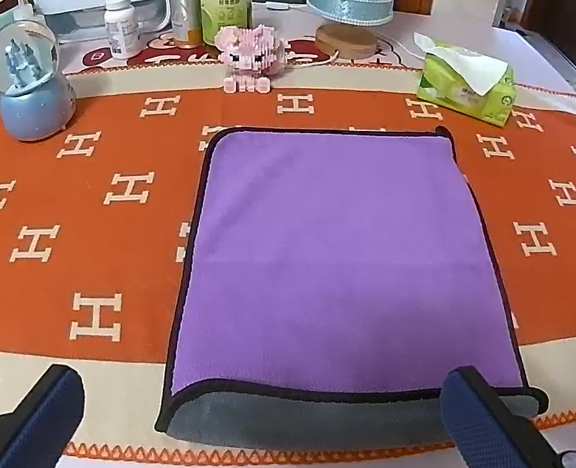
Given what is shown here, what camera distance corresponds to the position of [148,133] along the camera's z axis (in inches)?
18.78

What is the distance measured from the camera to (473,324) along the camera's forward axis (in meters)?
0.340

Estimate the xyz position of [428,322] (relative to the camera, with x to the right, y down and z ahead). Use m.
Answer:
(0.118, 0.073, 0.339)

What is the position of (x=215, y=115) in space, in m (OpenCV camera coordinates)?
(-0.087, -0.145, 0.503)

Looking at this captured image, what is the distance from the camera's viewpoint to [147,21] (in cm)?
63.2

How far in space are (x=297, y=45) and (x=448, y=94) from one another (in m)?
0.252

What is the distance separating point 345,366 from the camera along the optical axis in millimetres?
313

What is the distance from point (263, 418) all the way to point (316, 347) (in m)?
0.075

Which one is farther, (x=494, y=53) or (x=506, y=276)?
(x=494, y=53)

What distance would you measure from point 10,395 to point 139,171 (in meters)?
0.264

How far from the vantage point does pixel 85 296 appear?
339mm

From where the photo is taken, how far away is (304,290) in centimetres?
35.2

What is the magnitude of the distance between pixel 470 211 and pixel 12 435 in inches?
17.04

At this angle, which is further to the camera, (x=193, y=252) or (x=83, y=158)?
(x=83, y=158)

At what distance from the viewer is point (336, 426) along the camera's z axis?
0.271 metres

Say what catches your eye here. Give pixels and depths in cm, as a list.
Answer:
- snow globe (28,84): 42.2 cm
- purple towel (344,258): 37.5 cm
- tissue box (469,84): 47.4 cm
- pink toy pig (249,48): 49.4 cm

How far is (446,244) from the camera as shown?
0.391 meters

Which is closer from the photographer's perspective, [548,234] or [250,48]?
[548,234]
